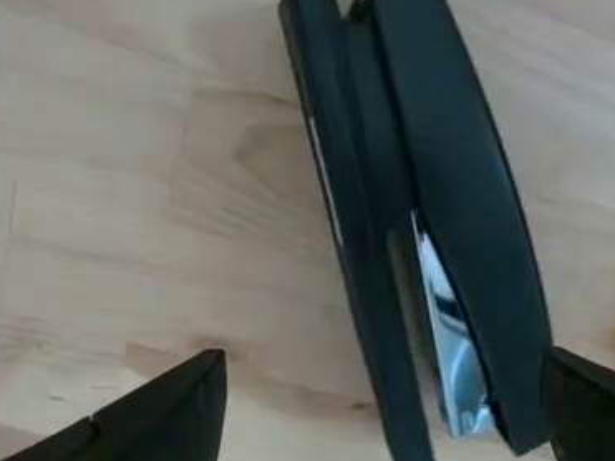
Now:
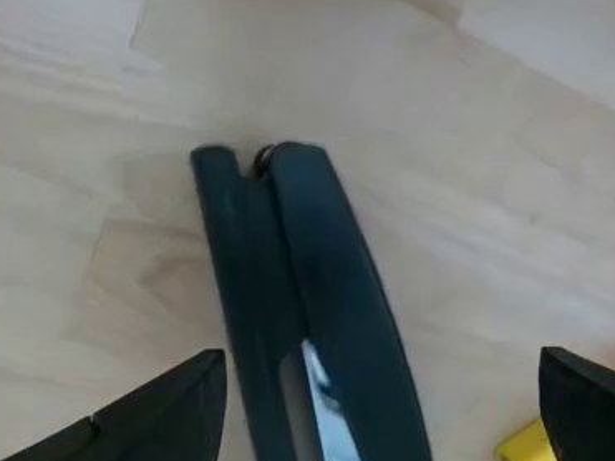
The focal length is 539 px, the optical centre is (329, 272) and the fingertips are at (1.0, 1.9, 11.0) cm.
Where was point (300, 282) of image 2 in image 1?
[413, 154]
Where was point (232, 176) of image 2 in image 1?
[330, 18]
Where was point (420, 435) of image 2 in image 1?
[540, 318]
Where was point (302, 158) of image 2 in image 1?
out of view
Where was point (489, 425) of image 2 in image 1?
[612, 305]
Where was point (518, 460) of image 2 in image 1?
out of view
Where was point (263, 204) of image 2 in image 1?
[366, 53]
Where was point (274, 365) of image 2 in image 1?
[382, 238]
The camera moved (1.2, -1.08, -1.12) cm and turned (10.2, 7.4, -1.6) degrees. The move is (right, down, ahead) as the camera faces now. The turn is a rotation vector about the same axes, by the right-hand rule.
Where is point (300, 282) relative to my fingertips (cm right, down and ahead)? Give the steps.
Same point in image 1: (413, 154)
Lens distortion: small
With the camera's turn undone = (413, 154) rotated by (-10.2, -7.4, 1.6) degrees = (343, 254)
Disparity in x = 343 − 300 = 43 px
Pixels from centre = 343 − 329 = 14 px
Depth = (focal length × move right − pixels from centre × move ahead) / disparity = (539 × 1.2 − 14 × (-1.12)) / 43 = (646.8 − (-15.68)) / 43 = 662.48 / 43 = 15.4 cm
Right of the camera = (x − centre x) × depth / focal length = (300 − 329) × 15.4 / 539 = -0.8 cm
Down from the camera = (y − centre y) × depth / focal length = (282 − 272) × 15.4 / 539 = 0.3 cm
Offset = (right, down, depth) − fingertips = (-0.8, 0.3, 15.4) − (1.0, 1.9, 11.0) = (-1.8, -1.6, 4.4) cm
Between the fingers? no
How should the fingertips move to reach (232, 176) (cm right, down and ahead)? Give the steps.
Same point in image 1: (330, 18)
Lens distortion: small
With the camera's turn undone = (330, 18) rotated by (-10.2, -7.4, 1.6) degrees = (267, 125)
Disparity in y = 125 − 176 = -51 px
Pixels from centre = 125 − 272 = -147 px
Depth = (focal length × move down − pixels from centre × move ahead) / disparity = (539 × (-1.08) − (-147) × (-1.12)) / (-51) = (-582.12 − 164.64) / (-51) = -746.76 / (-51) = 14.6 cm
Right of the camera = (x − centre x) × depth / focal length = (232 − 329) × 14.6 / 539 = -2.6 cm
Down from the camera = (y − centre y) × depth / focal length = (176 − 272) × 14.6 / 539 = -2.6 cm
Offset = (right, down, depth) − fingertips = (-2.6, -2.6, 14.6) − (1.0, 1.9, 11.0) = (-3.6, -4.5, 3.6) cm
Between the fingers? no
